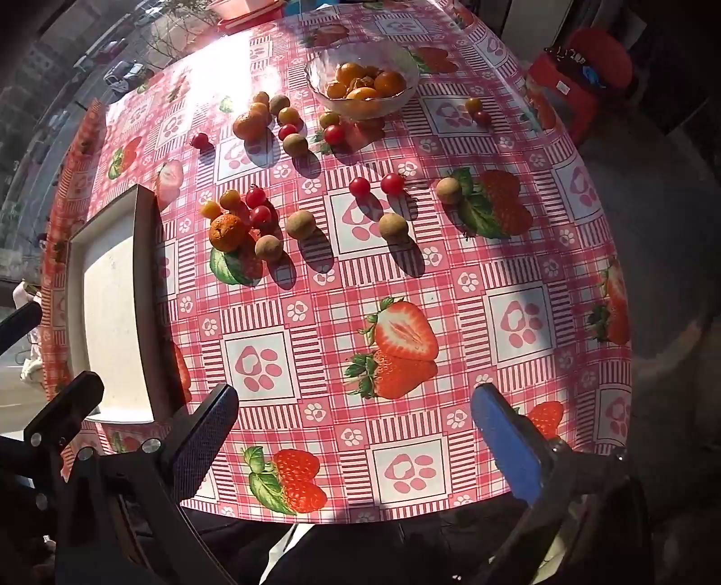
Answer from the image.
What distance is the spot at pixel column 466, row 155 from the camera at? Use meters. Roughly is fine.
Approximately 0.25 meters.
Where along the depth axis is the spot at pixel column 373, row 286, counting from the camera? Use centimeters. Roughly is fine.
It's roughly 25 centimeters from the lens.
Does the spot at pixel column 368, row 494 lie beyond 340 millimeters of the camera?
No.
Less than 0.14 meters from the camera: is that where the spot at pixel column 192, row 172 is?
No.
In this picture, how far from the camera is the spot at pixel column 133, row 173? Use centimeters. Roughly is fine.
The camera is 30 centimeters from the spot at pixel column 133, row 173.
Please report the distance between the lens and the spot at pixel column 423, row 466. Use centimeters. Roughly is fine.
Close to 23 centimeters.
